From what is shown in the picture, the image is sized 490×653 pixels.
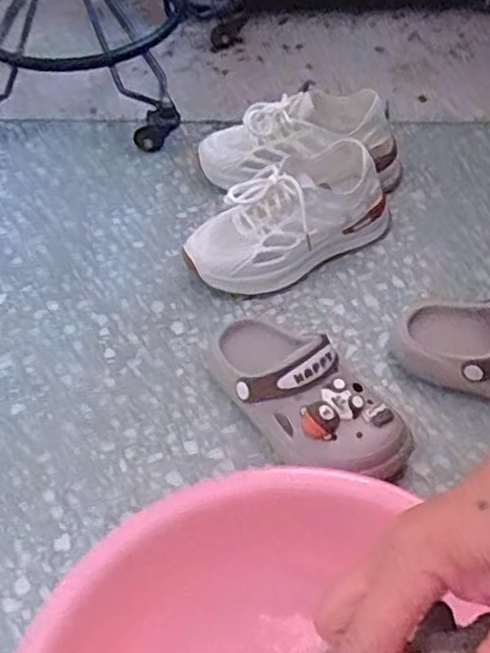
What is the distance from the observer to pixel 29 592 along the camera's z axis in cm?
52.9

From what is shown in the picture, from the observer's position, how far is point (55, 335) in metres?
0.697

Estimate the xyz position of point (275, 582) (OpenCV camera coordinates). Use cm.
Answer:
(2.1, 17.8, 46.2)

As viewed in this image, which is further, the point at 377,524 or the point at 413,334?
the point at 413,334

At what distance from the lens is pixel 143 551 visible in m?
0.447

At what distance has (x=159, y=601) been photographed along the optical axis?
1.463 ft

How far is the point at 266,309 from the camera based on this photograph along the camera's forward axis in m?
0.699

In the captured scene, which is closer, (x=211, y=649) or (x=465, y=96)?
(x=211, y=649)

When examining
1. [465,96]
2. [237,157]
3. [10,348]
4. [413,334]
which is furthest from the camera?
[465,96]

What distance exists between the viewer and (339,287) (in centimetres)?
71.3

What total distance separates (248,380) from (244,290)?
14.5 cm

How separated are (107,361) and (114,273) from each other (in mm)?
114

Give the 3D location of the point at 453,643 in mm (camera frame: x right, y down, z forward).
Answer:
(74, 112, 232)

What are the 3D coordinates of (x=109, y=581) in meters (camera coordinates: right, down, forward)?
(-0.088, 0.166, 0.436)

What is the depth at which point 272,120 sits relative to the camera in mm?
761

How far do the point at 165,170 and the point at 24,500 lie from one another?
45.1 centimetres

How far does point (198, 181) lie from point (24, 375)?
1.082 feet

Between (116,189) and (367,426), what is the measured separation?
1.524 feet

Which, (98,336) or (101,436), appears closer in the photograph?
(101,436)

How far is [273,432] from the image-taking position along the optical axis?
571 mm

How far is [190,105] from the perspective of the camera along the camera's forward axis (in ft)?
3.088

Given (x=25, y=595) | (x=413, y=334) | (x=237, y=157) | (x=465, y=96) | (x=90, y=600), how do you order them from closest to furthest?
1. (x=90, y=600)
2. (x=25, y=595)
3. (x=413, y=334)
4. (x=237, y=157)
5. (x=465, y=96)

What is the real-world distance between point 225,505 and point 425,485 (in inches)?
7.56
